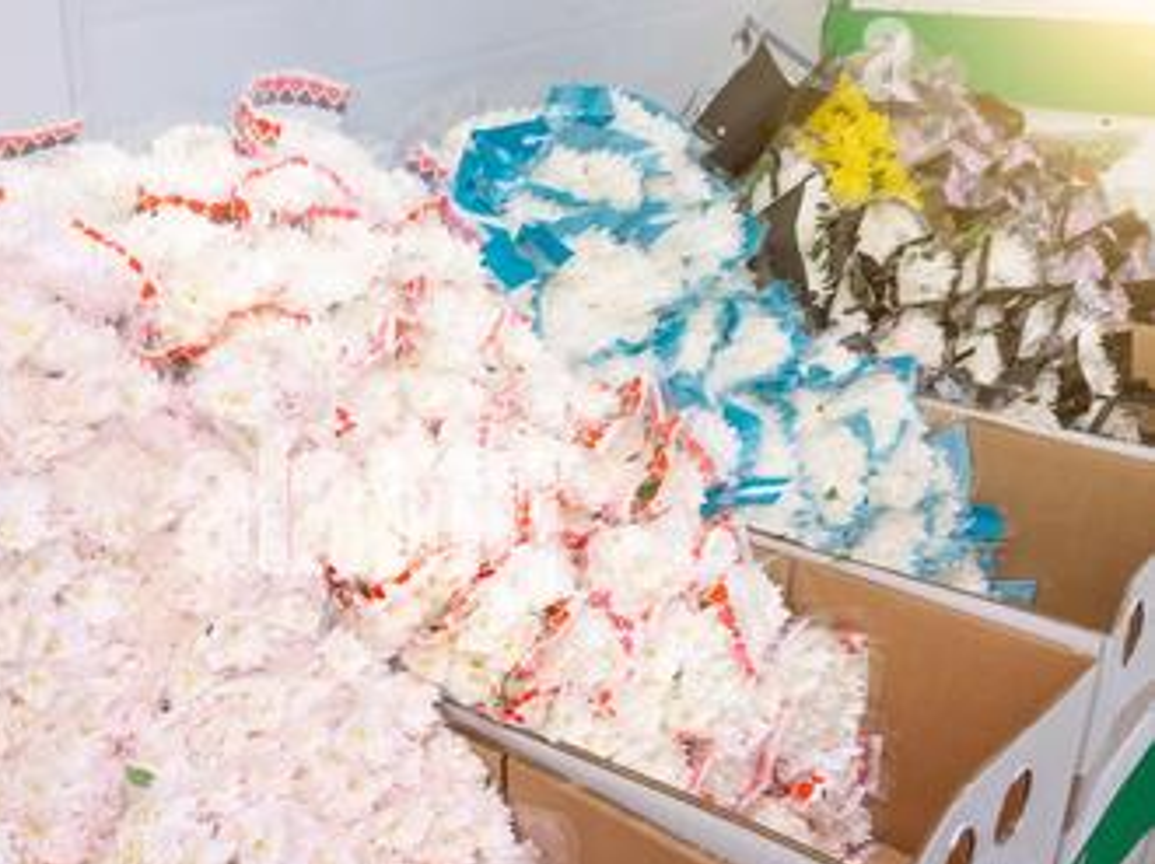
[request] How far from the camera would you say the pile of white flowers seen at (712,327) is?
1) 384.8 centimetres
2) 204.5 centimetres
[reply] 2)
